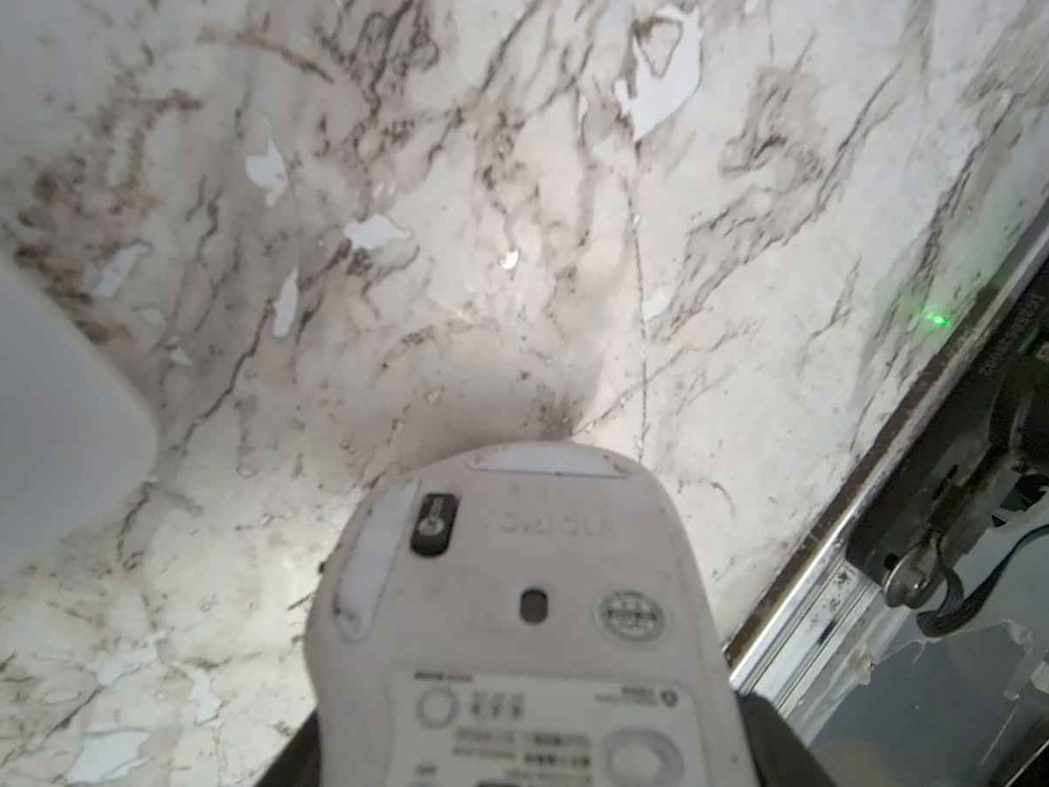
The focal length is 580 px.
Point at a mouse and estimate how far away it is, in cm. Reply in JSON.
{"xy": [535, 675], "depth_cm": 7.2}
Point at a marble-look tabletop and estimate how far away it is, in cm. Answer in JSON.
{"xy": [509, 176], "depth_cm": 11.9}
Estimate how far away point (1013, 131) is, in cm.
18.5
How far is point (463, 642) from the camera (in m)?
0.075
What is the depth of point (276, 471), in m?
0.121
